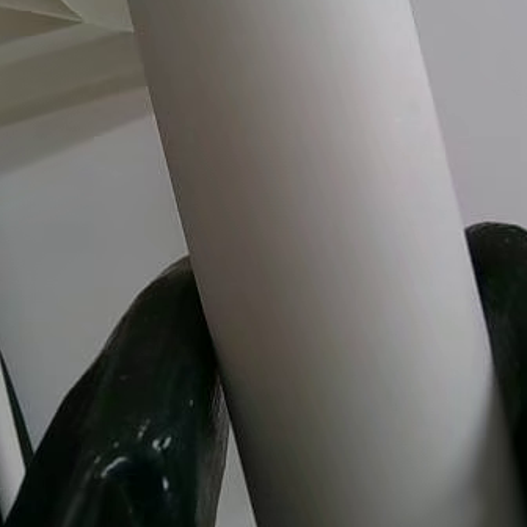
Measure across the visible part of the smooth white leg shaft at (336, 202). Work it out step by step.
Real size: about 3.0 cm
Edges: (188, 239), (447, 176)
Size in pixels = sqrt((447 - 188)^2 + (239 - 176)^2) = 267 px
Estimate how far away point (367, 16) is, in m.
0.067
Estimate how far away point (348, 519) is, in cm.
6.4
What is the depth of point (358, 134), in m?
0.065
